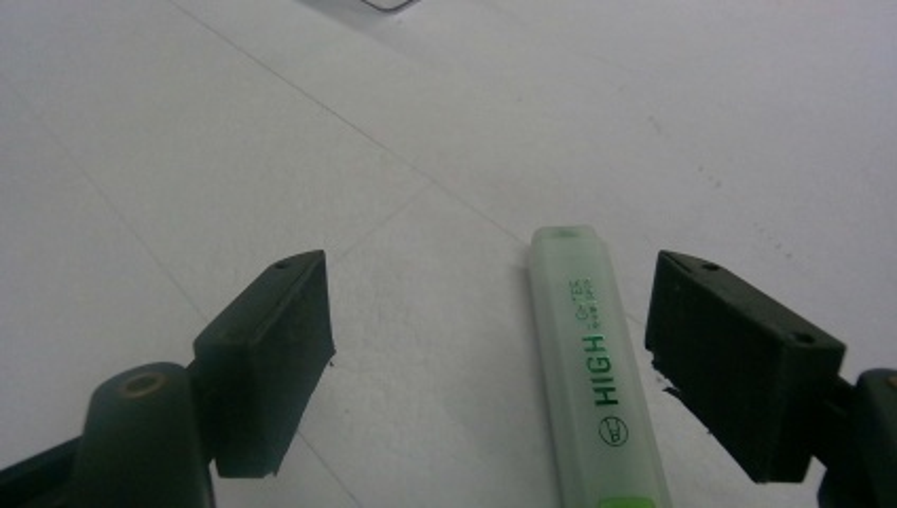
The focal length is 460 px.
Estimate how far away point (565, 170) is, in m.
0.182
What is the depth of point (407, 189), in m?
0.178
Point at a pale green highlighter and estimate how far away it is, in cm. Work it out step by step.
Pixel: (606, 445)
Edge pixels: (547, 377), (632, 363)
Apparent size = √((632 − 547)² + (377 − 363)²) = 86 px
Actual size ≈ 2.3 cm
Distance = focal length × actual size ÷ apparent size = 460 × 2.3 ÷ 86 = 12.3 cm
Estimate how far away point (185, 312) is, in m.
0.152
